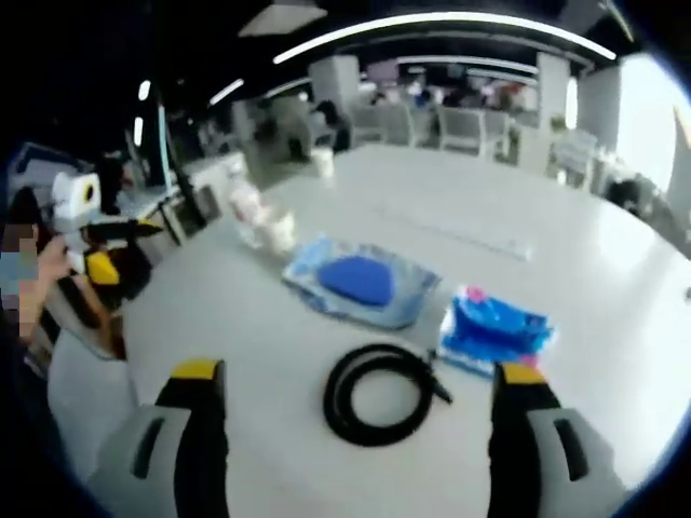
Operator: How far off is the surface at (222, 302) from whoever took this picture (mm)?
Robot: 324
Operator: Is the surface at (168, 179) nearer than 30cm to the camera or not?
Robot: No
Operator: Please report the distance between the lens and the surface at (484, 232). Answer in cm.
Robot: 37.8
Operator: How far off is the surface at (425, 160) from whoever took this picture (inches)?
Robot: 28.9
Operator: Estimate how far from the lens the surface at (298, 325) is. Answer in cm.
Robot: 27.9
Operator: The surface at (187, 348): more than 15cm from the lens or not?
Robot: Yes
